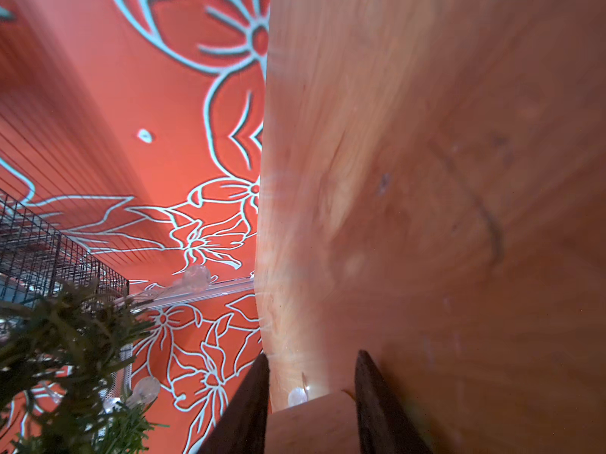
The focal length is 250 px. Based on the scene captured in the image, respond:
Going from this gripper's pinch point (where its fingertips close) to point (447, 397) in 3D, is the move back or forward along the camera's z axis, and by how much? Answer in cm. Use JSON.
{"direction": "back", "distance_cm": 3.7}

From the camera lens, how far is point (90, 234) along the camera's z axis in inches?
17.93

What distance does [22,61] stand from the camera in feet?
0.720

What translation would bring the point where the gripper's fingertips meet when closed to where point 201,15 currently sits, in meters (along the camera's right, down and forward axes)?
(-0.090, -0.215, 0.118)

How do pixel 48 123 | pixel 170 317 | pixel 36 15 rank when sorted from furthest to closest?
pixel 170 317
pixel 48 123
pixel 36 15

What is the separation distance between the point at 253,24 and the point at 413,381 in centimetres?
27.2

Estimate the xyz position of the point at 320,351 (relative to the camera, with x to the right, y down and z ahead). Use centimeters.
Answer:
(1.2, 7.5, 16.6)

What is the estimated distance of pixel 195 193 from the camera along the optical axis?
0.424m

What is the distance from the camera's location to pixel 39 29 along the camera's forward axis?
204mm

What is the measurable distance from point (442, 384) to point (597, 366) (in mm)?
34

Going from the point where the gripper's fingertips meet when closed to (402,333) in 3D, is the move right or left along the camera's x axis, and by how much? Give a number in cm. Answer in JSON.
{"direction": "right", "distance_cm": 2.4}

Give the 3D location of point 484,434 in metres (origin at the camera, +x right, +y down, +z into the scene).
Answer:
(0.037, 0.039, 0.051)

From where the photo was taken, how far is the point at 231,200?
0.462 metres

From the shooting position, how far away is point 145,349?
0.767 m

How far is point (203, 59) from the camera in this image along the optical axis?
0.246 m

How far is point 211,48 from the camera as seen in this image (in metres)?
0.238

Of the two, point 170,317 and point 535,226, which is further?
point 170,317

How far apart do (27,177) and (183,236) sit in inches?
9.50

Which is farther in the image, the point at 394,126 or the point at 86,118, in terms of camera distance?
the point at 86,118

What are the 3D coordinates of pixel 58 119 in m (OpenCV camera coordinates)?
(-0.251, -0.103, 0.270)

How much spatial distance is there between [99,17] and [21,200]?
0.288 meters

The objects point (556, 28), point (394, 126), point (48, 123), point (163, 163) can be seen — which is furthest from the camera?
point (163, 163)

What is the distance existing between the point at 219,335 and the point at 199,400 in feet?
0.534

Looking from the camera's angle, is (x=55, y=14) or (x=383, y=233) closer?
(x=383, y=233)

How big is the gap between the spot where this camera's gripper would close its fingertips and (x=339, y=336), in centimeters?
3.4

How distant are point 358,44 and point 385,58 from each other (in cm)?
1.7

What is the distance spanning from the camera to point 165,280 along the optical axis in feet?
2.359
